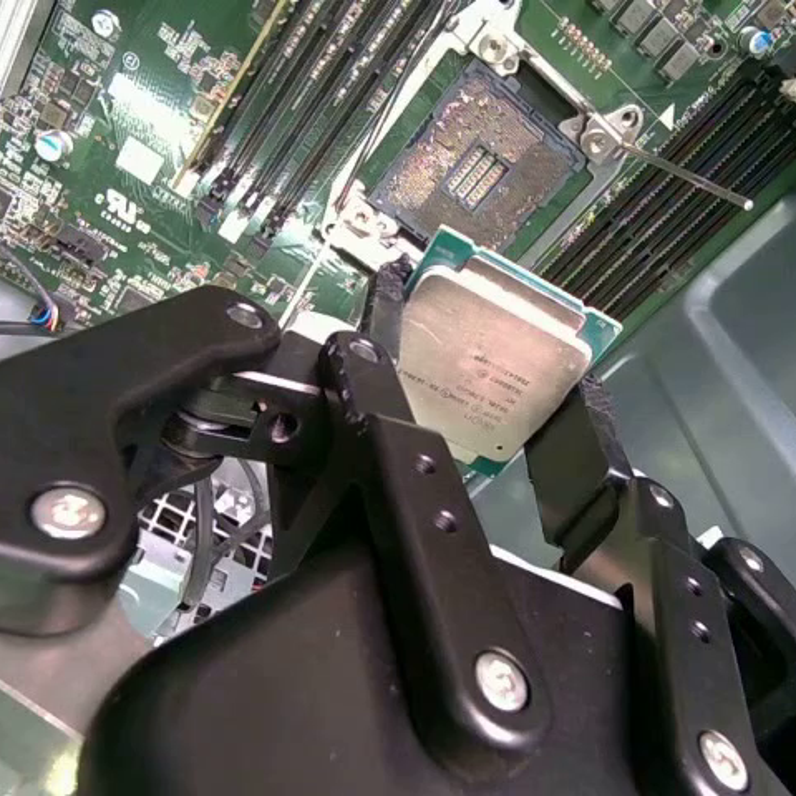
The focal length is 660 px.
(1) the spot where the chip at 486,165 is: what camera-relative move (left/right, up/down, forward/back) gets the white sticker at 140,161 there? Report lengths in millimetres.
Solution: 120 right, 2 down, 0 forward
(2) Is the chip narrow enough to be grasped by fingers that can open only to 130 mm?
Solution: yes
